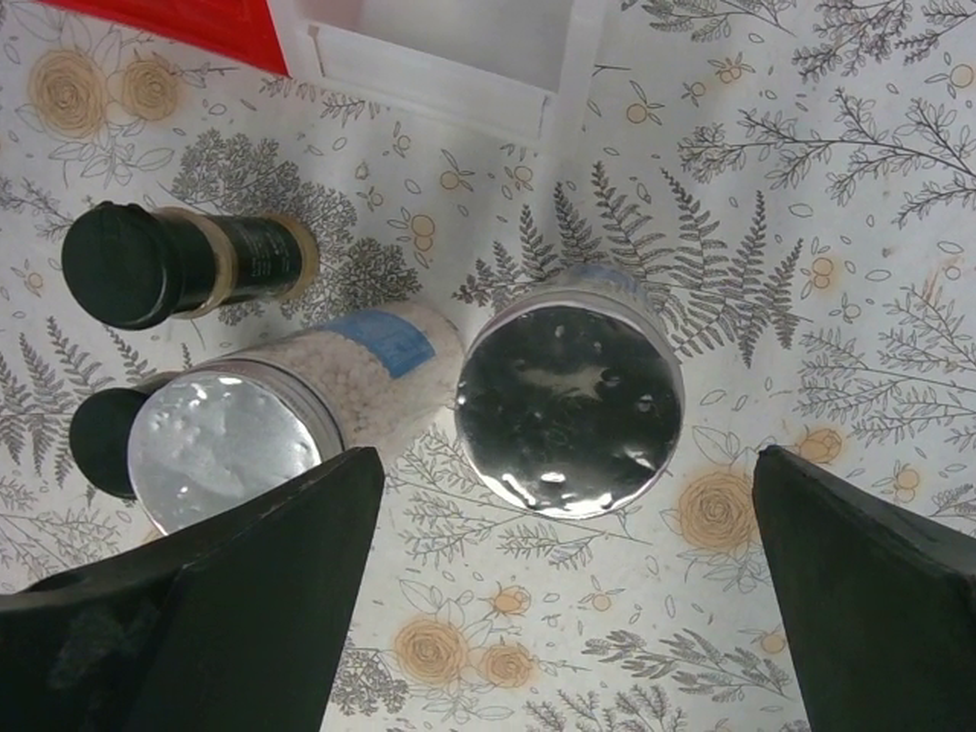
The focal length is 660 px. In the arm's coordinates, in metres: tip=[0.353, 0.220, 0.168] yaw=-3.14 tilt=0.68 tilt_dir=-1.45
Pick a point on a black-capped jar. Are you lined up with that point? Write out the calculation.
Black-capped jar: at (163, 263)
Spot straight below the gripper: (569, 437)
Offset right in the image ≈ -0.136 m
Offset up in the image ≈ 0.041 m
Image right, in the arm's axes = (cos(yaw), sin(yaw)) = (cos(-3.14), sin(-3.14)) = (-1.000, -0.002)
Image up, in the arm's axes = (-sin(yaw), cos(yaw)) = (0.002, -1.000)
Move = offset right · image right + offset up · image up = -0.136 · (-1.000, -0.002) + 0.041 · (0.002, -1.000) = (0.136, -0.041) m
Goal = tip + move = (0.353, 0.220) + (0.136, -0.041) = (0.489, 0.179) m
Length of the move = √(0.136² + (-0.041)²) = 0.142 m
Lined up (within 0.02 m)? 0.142 ≥ 0.02, so no
